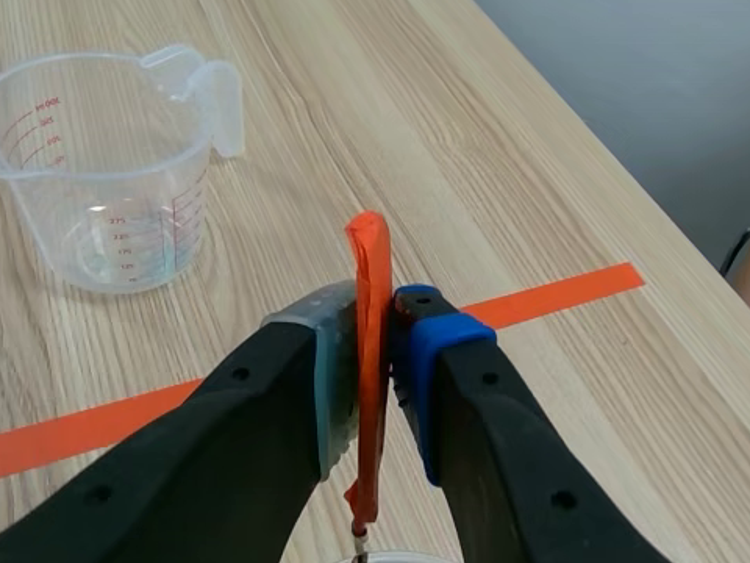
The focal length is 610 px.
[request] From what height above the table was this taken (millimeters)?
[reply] 271 mm
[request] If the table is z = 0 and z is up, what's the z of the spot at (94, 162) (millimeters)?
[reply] 31 mm
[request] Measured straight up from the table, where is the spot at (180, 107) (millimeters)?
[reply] 70 mm
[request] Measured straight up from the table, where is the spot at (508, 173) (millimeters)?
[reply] 0 mm
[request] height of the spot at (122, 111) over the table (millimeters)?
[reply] 60 mm
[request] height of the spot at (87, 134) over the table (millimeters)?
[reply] 48 mm
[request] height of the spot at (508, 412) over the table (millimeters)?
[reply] 203 mm
